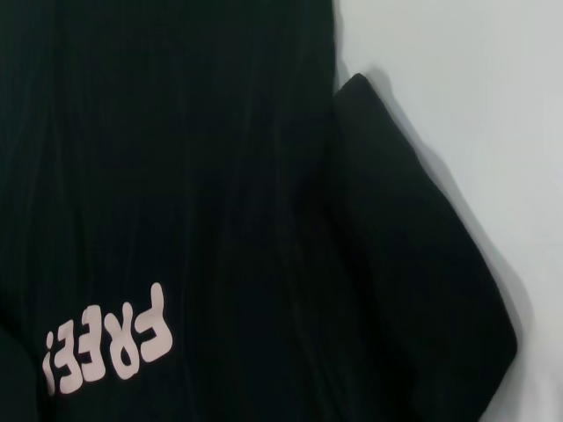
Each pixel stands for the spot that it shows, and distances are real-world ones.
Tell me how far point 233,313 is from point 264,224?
54 millimetres

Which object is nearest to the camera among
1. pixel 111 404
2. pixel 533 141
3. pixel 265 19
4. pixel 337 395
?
pixel 533 141

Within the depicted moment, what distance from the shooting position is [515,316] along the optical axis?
20.3 cm

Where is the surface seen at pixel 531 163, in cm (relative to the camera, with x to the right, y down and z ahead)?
(9.3, -1.8, 20.4)

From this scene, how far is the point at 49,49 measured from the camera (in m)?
0.489

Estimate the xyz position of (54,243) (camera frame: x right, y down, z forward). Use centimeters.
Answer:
(-19.6, 2.6, 45.3)

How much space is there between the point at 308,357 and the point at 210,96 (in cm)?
17.0

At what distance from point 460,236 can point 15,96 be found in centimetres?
48.1

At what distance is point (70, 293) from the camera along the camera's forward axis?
1.401 feet

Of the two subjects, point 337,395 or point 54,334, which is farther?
point 54,334

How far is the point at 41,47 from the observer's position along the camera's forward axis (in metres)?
0.502

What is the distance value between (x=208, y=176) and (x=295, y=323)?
0.110 m

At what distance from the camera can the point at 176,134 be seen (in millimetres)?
351

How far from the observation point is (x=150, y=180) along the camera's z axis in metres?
0.366

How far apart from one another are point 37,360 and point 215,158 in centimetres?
26.7

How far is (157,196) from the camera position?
35.9cm

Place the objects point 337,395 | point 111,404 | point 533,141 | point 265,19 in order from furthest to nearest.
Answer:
point 111,404 → point 265,19 → point 337,395 → point 533,141

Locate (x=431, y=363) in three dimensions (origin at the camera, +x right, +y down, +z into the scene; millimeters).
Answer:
(59, 62, 218)

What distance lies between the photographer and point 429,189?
0.743ft

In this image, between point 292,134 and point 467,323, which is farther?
point 292,134

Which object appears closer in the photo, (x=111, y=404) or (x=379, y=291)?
(x=379, y=291)

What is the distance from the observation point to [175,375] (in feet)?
1.082

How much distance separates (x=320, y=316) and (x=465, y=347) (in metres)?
0.066
